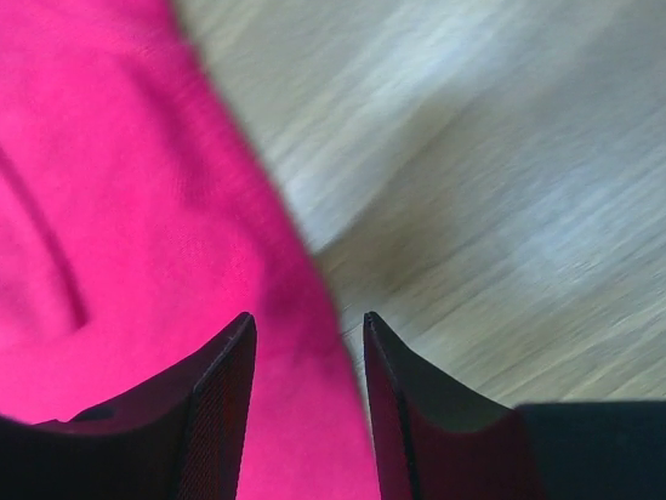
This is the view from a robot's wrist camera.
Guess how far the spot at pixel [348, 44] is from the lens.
Estimated at 0.144 m.
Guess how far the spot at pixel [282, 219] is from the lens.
Estimated at 0.163 m.
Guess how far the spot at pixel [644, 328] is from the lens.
Estimated at 0.146 m.
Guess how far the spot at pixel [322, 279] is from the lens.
Estimated at 0.166 m.
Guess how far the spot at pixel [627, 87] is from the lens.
Estimated at 0.131 m.
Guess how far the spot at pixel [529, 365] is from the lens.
Estimated at 0.157 m.
